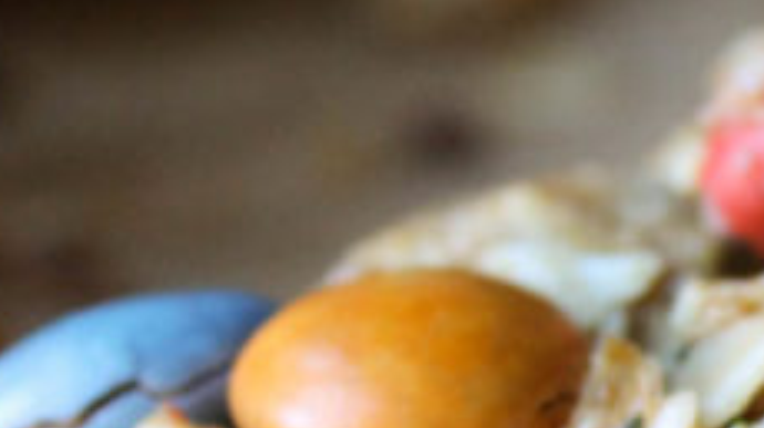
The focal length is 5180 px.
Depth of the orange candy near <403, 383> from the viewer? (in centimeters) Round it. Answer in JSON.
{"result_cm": 19}
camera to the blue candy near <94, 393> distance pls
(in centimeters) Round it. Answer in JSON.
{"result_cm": 19}
